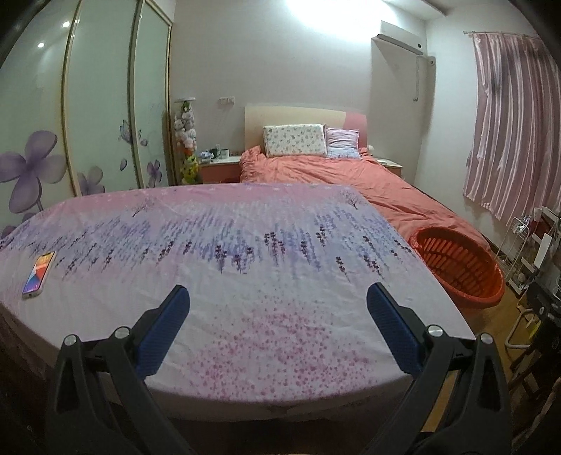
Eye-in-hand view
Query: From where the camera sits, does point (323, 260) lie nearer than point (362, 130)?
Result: yes
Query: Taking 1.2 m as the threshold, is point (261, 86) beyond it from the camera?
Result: yes
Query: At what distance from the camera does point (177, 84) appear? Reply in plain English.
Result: From the lens, point (177, 84) is about 1.85 m away.
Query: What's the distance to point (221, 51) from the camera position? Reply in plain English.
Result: The scene depth at point (221, 51) is 1.75 m.
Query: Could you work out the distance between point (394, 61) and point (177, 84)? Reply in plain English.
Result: A straight line from point (394, 61) to point (177, 84) would be 2.83 m long.
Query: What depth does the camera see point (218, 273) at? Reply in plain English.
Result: Point (218, 273) has a depth from the camera of 0.31 m.
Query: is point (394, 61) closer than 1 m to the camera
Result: no
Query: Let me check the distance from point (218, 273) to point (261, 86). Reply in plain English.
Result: The vector from point (218, 273) to point (261, 86) has a length of 2.42 m.
